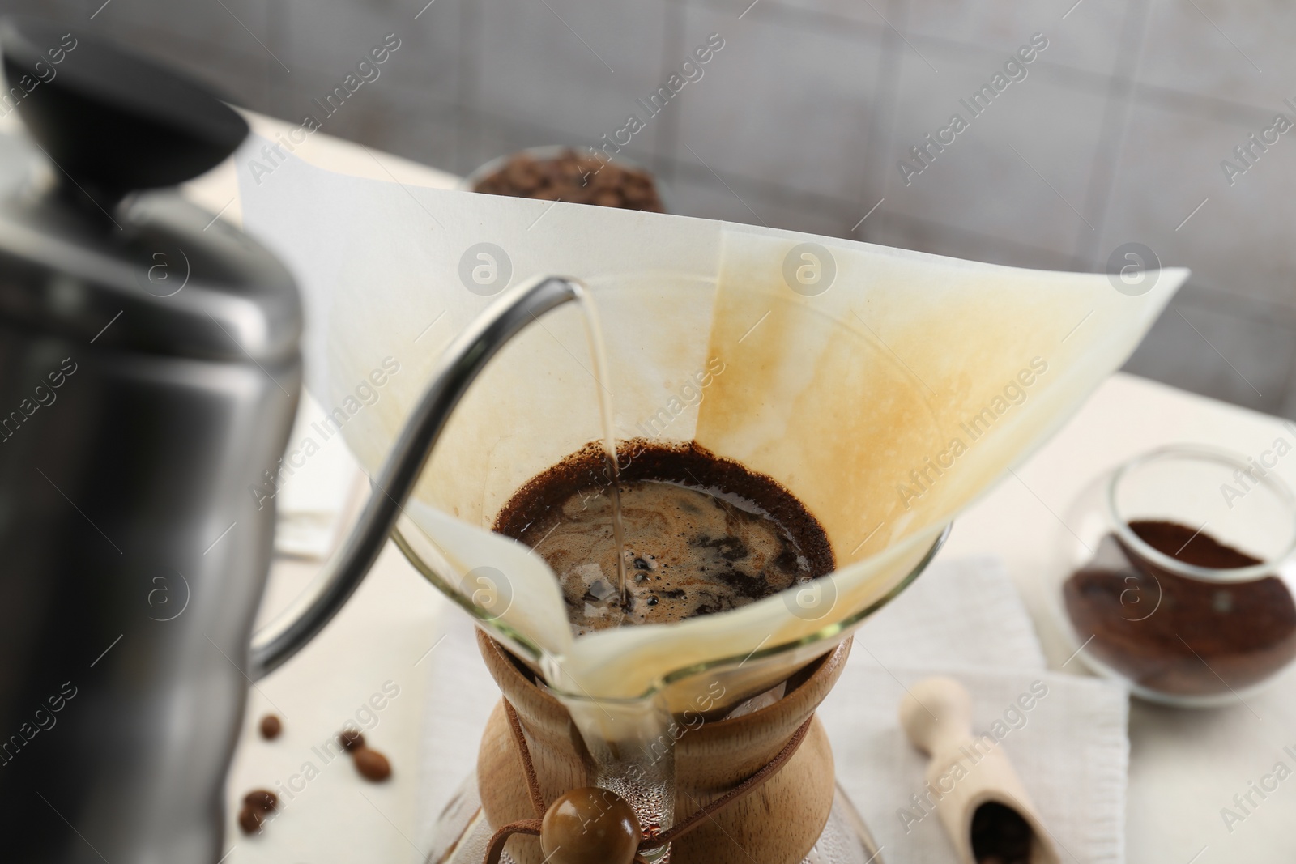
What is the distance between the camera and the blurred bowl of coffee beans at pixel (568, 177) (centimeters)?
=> I'd say 72.3 centimeters.
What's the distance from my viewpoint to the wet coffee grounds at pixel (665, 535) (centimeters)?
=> Its depth is about 38.7 centimeters.
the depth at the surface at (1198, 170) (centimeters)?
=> 97.0 centimeters or so.
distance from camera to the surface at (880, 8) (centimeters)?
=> Around 96.9 centimeters.
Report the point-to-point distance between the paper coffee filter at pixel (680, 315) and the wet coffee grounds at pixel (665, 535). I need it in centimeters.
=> Around 5.0 centimeters, point to point.
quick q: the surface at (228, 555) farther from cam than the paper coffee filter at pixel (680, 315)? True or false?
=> False.
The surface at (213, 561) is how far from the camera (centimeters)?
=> It's roughly 26.3 centimeters from the lens.
